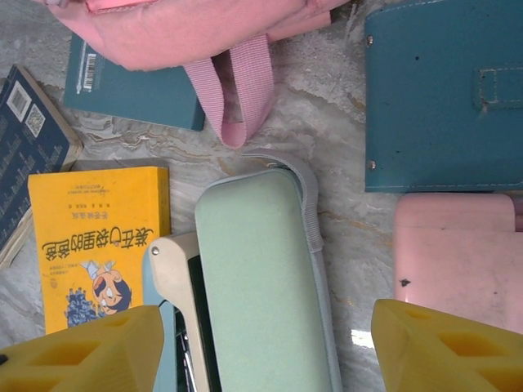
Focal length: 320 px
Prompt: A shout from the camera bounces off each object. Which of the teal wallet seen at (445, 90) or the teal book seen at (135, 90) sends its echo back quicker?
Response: the teal wallet

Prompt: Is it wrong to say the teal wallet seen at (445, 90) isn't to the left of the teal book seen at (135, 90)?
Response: no

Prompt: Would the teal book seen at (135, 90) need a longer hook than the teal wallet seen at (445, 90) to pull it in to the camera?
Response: yes

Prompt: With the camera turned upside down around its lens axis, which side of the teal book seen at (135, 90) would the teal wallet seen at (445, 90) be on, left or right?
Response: left

